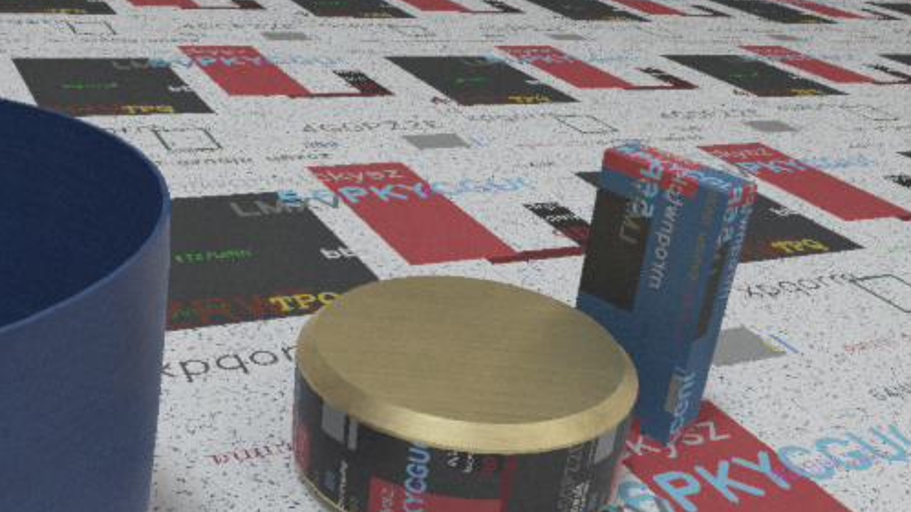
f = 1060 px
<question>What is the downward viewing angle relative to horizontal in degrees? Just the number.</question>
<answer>23</answer>
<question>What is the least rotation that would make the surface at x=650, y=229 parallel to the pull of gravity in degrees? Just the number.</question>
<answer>0</answer>
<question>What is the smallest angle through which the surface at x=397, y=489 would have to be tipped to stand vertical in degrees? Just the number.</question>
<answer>0</answer>
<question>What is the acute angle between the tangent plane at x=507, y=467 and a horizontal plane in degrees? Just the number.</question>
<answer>90</answer>
